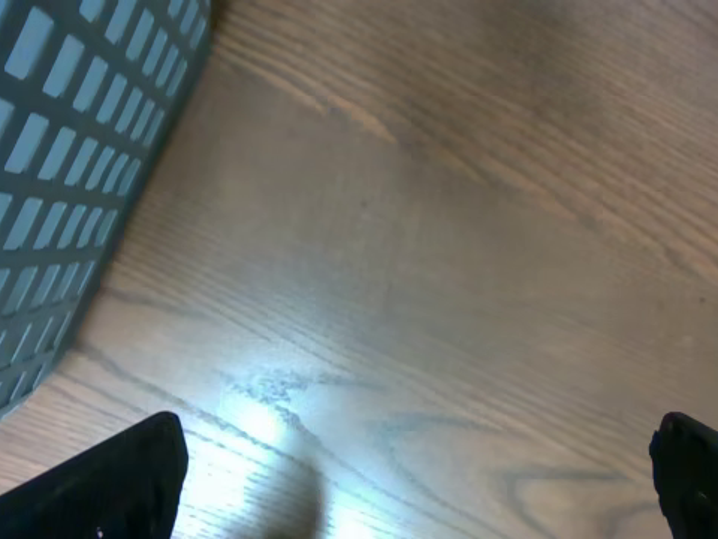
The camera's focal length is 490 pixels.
Only counting the approach direction, the grey slatted basket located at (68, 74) is forward of the fingertip plane by 15.8 centimetres.
Centering the claw on the grey slatted basket means moving it 15.3 centimetres to the left and 5.7 centimetres up.
